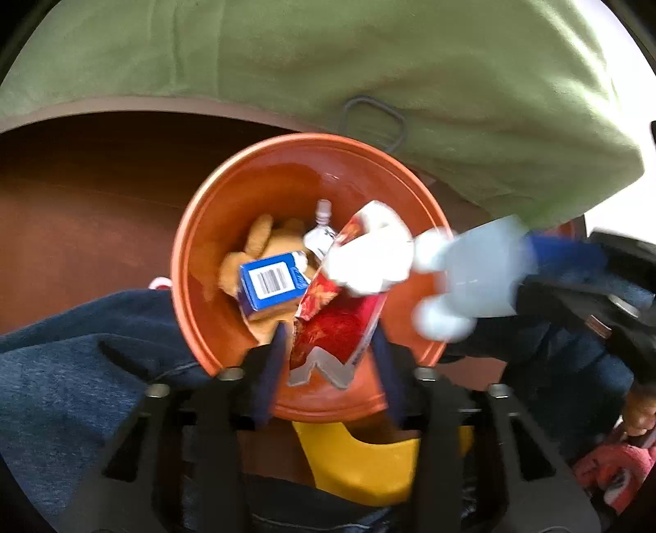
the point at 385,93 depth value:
6.7 inches
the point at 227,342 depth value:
8.3 inches
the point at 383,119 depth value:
8.0 inches
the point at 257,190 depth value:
9.1 inches
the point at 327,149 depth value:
8.0 inches
